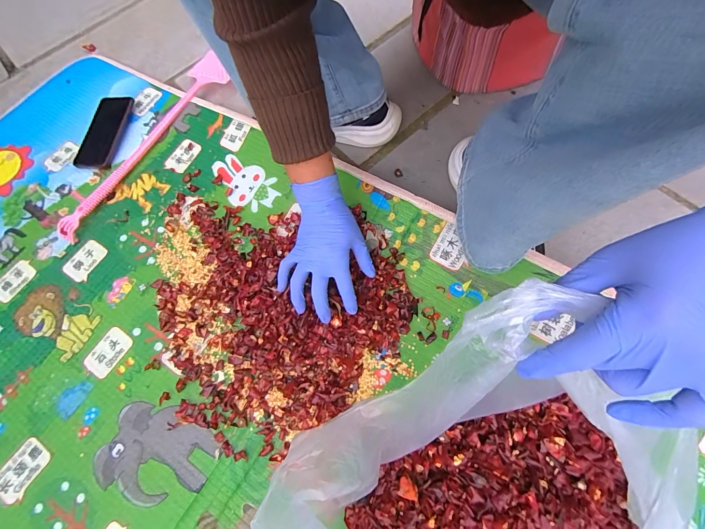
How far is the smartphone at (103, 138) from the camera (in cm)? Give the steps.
Opposite edges: (122, 97), (89, 169)
Physical size parallel to the image plane ≈ 15.5 cm
Size in the image = √((122 - 89)² + (169 - 97)²) = 79 px
Focal length ≈ 320 px
Depth = focal length · physical size / size in the image = 320 · 15.5 / 79 = 62.8 cm
